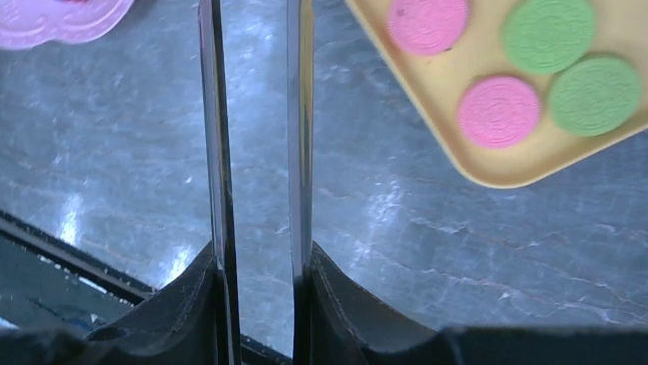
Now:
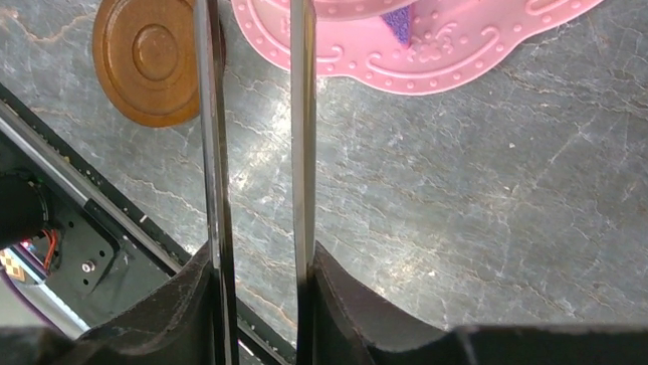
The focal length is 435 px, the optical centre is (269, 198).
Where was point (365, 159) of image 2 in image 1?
[106, 102]
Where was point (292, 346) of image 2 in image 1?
[129, 275]
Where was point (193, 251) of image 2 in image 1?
[31, 220]
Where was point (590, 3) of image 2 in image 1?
out of view
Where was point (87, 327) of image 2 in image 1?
out of view
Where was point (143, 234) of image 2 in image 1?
[0, 220]
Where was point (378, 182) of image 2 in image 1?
[123, 118]
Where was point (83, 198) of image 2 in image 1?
out of view
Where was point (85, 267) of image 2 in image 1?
out of view
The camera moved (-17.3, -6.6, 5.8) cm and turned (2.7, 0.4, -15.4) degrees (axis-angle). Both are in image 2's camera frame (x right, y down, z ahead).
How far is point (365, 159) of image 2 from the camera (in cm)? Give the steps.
Match in image 1: (106, 102)
Lens distortion: small
Corrected for the turn = (106, 102) rotated by (-2.7, -0.4, 15.4) degrees = (133, 83)
Shift in x = 133 - 365 = -232 px
Pixels from centre = 133 - 269 = -136 px
Depth = (focal length * move right - pixels from centre * move ahead) / shift = (435 * (-17.3) - (-136) * 5.8) / (-232) = (-7525.5 - (-788.8)) / (-232) = -6736.7 / (-232) = 29.0 cm
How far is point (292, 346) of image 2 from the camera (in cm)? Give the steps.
Match in image 1: (129, 275)
Lens distortion: small
Corrected for the turn = (129, 275) rotated by (-2.7, -0.4, 15.4) degrees = (106, 255)
Shift in x = 106 - 292 = -186 px
Pixels from centre = 106 - 269 = -163 px
Depth = (focal length * move right - pixels from centre * move ahead) / shift = (435 * (-17.3) - (-163) * 5.8) / (-186) = (-7525.5 - (-945.4)) / (-186) = -6580.1 / (-186) = 35.4 cm
